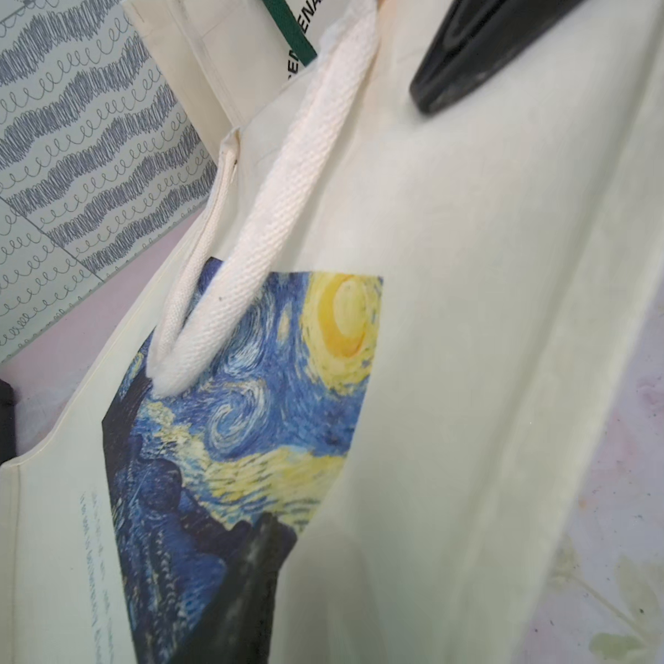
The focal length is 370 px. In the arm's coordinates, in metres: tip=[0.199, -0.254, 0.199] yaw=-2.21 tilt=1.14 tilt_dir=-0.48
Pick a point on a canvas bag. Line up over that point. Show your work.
Canvas bag: at (496, 215)
Going straight down, the gripper lands at: (436, 584)
Gap right in the picture ≈ 0.052 m
Gap up in the picture ≈ 0.050 m
Picture right, in the arm's axes = (cos(yaw), sin(yaw)) = (cos(-2.21), sin(-2.21)) = (-0.597, -0.803)
Picture up, in the arm's axes = (-sin(yaw), cos(yaw)) = (0.803, -0.597)
Move = gap right × picture right + gap up × picture up = 0.052 × (-0.597, -0.803) + 0.050 × (0.803, -0.597) = (0.009, -0.072) m
Target = tip + move = (0.199, -0.254) + (0.009, -0.072) = (0.208, -0.326) m
Distance to move = √(0.009² + (-0.072)²) = 0.073 m
Lined up before moving (within 0.02 m)? 0.073 ≥ 0.02, so no
